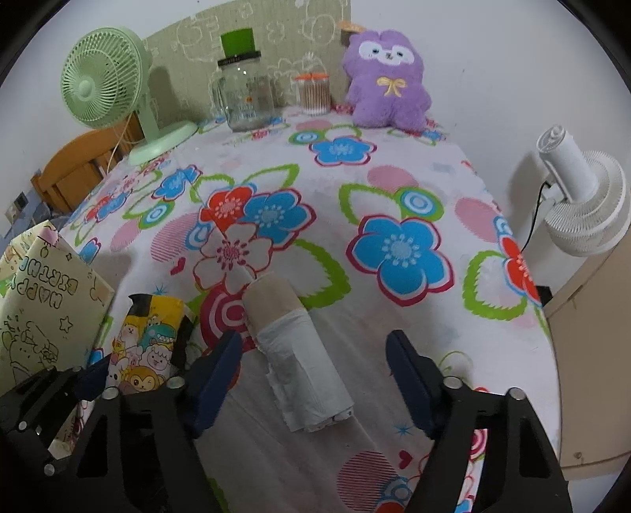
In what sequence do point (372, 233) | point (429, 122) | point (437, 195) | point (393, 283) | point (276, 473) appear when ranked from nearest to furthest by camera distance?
point (276, 473), point (393, 283), point (372, 233), point (437, 195), point (429, 122)

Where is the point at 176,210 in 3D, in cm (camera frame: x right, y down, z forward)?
(-15.3, -6.6, 23.3)

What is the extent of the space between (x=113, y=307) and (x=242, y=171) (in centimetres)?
20.5

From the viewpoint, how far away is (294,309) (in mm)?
133

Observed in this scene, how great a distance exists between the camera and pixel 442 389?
66 millimetres

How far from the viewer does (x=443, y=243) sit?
17.4 cm

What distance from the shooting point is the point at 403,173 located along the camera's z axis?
0.237m

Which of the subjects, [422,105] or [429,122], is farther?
[429,122]

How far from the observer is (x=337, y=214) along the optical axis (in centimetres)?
20.1

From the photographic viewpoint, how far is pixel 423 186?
221 mm

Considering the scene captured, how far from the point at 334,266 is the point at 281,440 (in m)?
0.116

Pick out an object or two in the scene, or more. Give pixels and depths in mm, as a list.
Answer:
- paper roll (300, 351): 117 mm

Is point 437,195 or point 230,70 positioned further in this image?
point 230,70

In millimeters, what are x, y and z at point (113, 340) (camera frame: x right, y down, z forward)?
(-164, 58, 143)

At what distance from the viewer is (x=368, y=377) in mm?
122

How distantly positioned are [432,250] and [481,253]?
0.048 metres

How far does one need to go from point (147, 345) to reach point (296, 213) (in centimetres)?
15.5

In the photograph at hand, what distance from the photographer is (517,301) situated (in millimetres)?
136
